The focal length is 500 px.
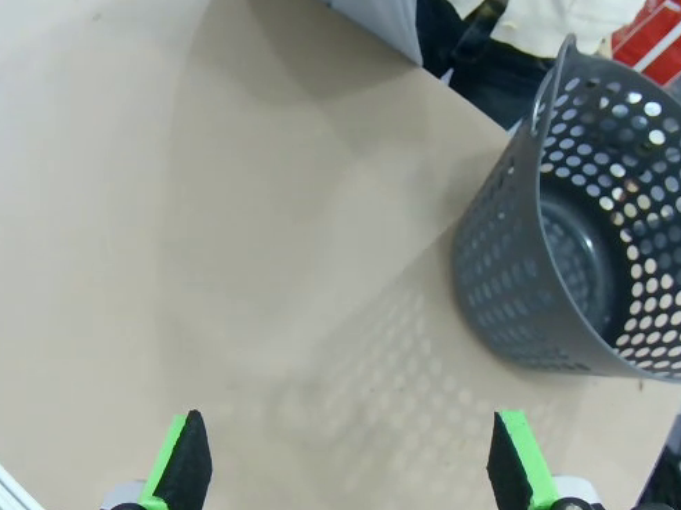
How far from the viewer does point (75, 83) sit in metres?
0.464

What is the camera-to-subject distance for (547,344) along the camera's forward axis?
322mm

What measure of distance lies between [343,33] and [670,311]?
0.446 m

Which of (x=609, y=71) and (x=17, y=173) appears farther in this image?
(x=17, y=173)

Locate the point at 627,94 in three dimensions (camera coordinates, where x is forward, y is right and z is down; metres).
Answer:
(0.359, 0.238, -0.138)

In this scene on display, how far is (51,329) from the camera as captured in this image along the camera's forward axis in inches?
15.43

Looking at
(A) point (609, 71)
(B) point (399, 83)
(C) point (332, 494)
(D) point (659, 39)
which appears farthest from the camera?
(D) point (659, 39)

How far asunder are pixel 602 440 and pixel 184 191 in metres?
0.480

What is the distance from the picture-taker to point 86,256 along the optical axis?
16.37 inches

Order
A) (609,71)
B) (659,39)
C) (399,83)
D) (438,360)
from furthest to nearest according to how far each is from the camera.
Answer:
(659,39)
(399,83)
(438,360)
(609,71)

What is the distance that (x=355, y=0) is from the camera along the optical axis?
0.478 metres

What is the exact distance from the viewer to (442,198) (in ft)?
1.593

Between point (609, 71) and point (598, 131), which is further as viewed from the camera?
point (598, 131)

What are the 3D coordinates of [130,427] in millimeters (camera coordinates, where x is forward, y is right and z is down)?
(380, -178, 143)

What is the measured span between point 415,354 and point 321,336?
85mm

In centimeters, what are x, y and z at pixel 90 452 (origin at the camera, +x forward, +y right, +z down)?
(36.8, -21.5, 16.5)

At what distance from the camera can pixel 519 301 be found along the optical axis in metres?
0.321

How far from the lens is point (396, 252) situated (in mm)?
462

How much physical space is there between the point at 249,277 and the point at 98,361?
0.153 m

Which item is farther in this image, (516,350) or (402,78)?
(402,78)

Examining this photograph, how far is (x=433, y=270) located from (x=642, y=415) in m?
0.287

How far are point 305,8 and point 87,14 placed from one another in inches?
10.18

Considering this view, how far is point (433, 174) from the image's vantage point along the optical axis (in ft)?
1.614
